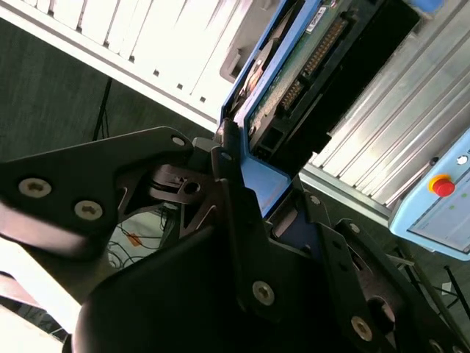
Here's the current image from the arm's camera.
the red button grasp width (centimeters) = 2.9
